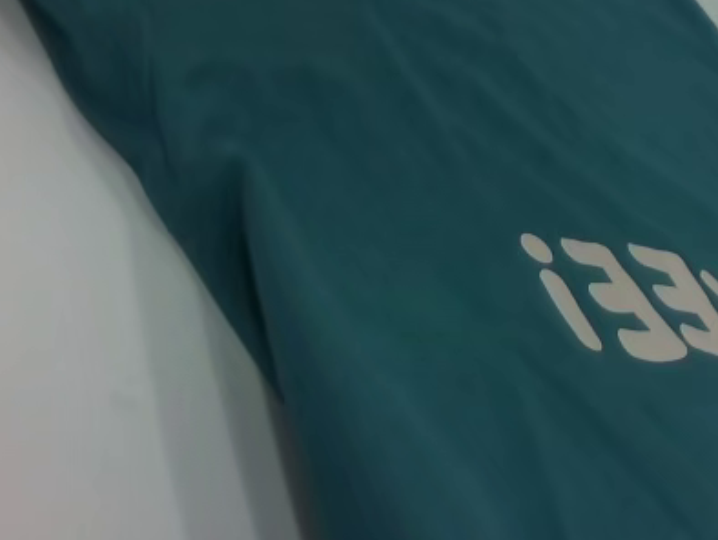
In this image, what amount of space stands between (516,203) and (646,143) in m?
0.140

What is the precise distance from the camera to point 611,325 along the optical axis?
0.359 meters

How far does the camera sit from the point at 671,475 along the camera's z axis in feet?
1.035

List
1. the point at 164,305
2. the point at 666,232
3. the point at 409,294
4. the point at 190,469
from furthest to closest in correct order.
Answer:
1. the point at 666,232
2. the point at 409,294
3. the point at 164,305
4. the point at 190,469

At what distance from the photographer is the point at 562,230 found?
390 millimetres

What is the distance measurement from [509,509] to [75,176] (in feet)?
0.433

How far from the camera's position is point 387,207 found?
0.338m

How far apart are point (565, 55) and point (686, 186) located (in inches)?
3.46

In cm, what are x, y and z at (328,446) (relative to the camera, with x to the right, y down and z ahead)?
(-0.6, 3.6, 22.8)

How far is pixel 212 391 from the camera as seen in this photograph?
24.6cm

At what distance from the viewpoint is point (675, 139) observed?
0.523 metres

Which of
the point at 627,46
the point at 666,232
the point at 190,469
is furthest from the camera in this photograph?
the point at 627,46

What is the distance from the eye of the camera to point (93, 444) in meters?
0.219

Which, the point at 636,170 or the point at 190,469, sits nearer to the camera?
the point at 190,469

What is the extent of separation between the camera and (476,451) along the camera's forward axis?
10.84 inches

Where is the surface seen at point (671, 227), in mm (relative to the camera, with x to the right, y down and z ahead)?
(126, -17, 446)

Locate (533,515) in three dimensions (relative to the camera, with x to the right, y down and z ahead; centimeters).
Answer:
(4.2, 6.0, 26.9)

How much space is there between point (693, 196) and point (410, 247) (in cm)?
20.4

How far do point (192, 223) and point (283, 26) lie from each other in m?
0.132

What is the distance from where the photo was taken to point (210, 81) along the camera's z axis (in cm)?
33.3

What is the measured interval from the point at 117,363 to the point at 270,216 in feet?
0.188

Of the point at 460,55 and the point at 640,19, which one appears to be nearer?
the point at 460,55

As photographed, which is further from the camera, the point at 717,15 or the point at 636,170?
the point at 717,15
